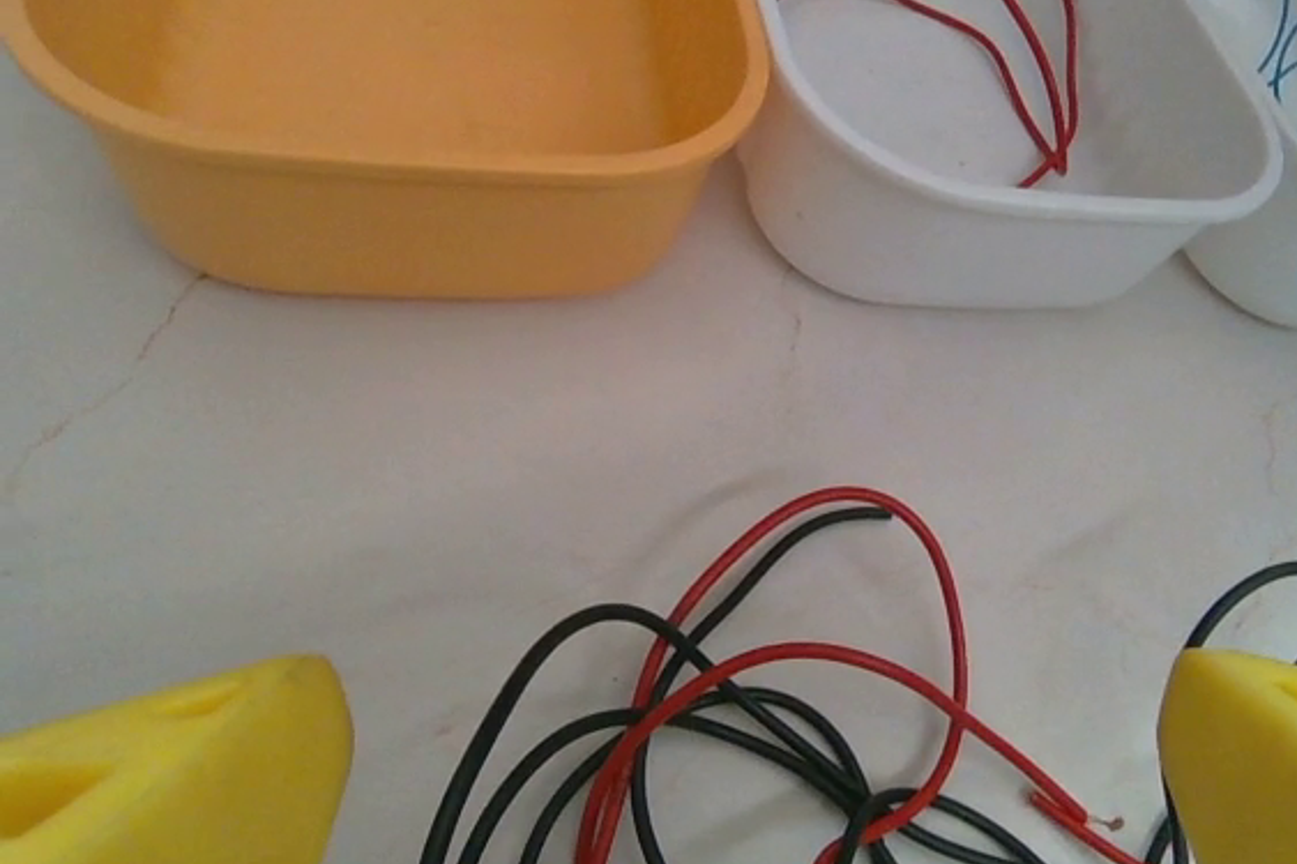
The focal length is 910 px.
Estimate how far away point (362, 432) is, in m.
0.21
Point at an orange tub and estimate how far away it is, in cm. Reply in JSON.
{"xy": [422, 54], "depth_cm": 28.3}
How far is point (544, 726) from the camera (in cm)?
18.9
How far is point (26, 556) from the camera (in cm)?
18.1
